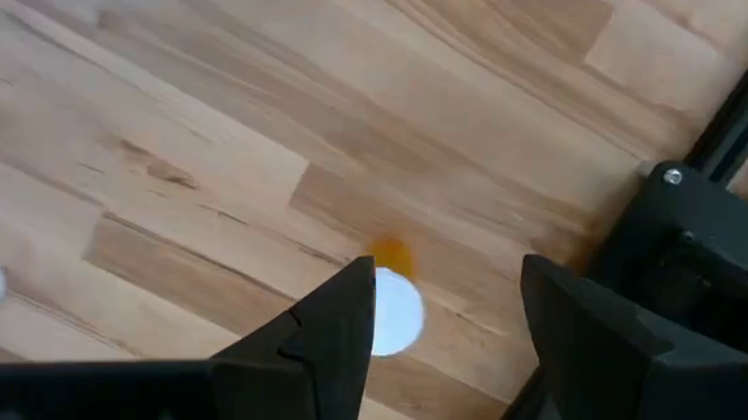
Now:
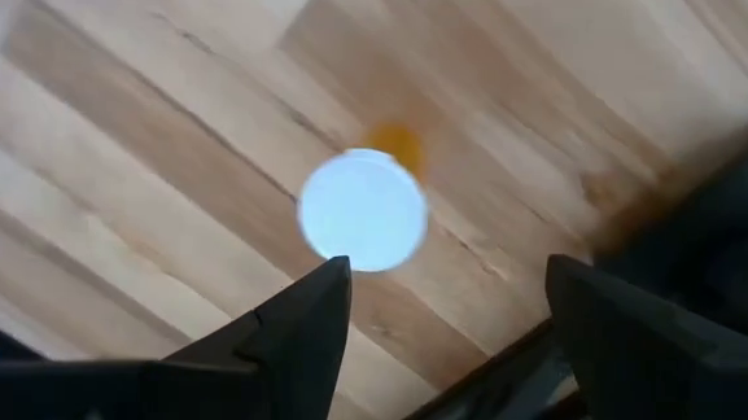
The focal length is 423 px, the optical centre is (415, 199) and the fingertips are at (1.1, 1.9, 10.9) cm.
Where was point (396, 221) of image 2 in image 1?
[399, 311]
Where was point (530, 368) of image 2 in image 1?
[541, 404]
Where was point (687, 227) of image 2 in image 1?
[616, 258]
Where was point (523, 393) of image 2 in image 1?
out of view
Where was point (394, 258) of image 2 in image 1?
[409, 337]
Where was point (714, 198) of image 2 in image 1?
[629, 231]
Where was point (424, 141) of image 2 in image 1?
[410, 246]
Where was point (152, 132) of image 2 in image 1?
[203, 289]
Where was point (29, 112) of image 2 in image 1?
[109, 297]
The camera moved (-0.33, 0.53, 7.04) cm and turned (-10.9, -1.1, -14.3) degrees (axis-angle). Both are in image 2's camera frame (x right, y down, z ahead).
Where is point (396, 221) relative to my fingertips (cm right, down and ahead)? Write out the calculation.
Match in image 1: (399, 311)
Lens distortion: small
Corrected for the turn = (399, 311) rotated by (10.9, 1.1, 14.3) degrees = (391, 223)
Parallax in x = 391 − 396 = -5 px, too small to triangulate
Depth ≈ 14.8 cm
Right of the camera = (x − centre x) × depth / focal length = (396 − 415) × 14.8 / 423 = -0.7 cm
Down from the camera = (y − centre y) × depth / focal length = (221 − 199) × 14.8 / 423 = 0.8 cm
Offset = (right, down, depth) − fingertips = (-0.7, 0.8, 14.8) − (1.1, 1.9, 10.9) = (-1.8, -1.1, 3.9) cm
Would the fingertips close on that exact spot? no
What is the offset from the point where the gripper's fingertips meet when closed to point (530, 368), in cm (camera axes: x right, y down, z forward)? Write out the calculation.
Match in image 1: (541, 404)
Lens distortion: small
Corrected for the turn = (541, 404) rotated by (10.9, 1.1, 14.3) degrees = (499, 337)
Parallax in x = 499 − 530 = -31 px
Pixels from centre = 499 − 415 = 84 px
Depth = (focal length × move right − pixels from centre × move ahead) / parallax = (423 × (-0.33) − 84 × 7.04) / (-31) = (-139.59 − 591.36) / (-31) = -730.95 / (-31) = 23.6 cm
Right of the camera = (x − centre x) × depth / focal length = (530 − 415) × 23.6 / 423 = 6.4 cm
Down from the camera = (y − centre y) × depth / focal length = (368 − 199) × 23.6 / 423 = 9.4 cm
Offset = (right, down, depth) − fingertips = (6.4, 9.4, 23.6) − (1.1, 1.9, 10.9) = (5.3, 7.5, 12.7) cm
Would the fingertips close on that exact spot? no
